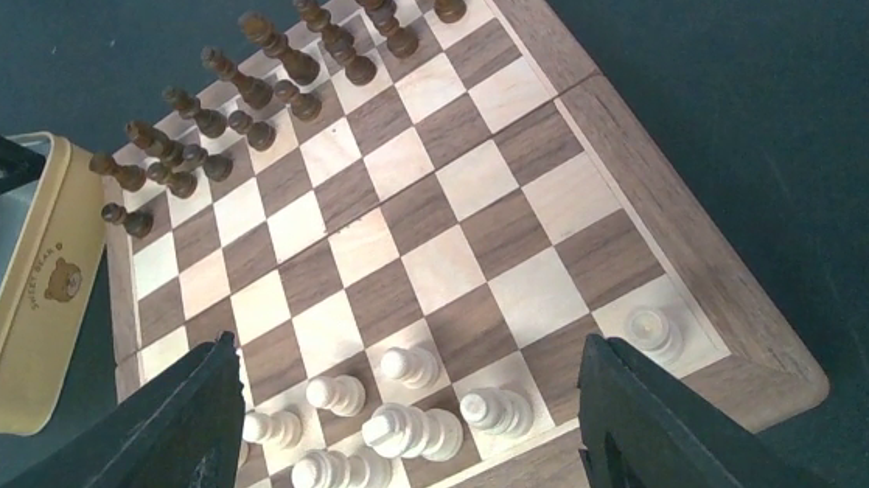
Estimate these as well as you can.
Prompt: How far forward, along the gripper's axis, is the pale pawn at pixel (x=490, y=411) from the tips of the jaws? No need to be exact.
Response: I'd say 7 cm.

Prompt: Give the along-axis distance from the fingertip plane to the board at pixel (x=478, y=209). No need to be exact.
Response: 16 cm ahead.

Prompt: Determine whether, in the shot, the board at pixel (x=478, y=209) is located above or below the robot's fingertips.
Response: In the shot, the board at pixel (x=478, y=209) is above the robot's fingertips.

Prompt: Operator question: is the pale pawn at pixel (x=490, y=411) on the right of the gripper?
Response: yes

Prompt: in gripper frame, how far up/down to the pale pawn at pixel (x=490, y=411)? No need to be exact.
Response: Go 8 cm down.

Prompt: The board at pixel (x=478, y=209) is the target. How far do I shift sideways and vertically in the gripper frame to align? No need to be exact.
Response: Go 3 cm right and 6 cm down.

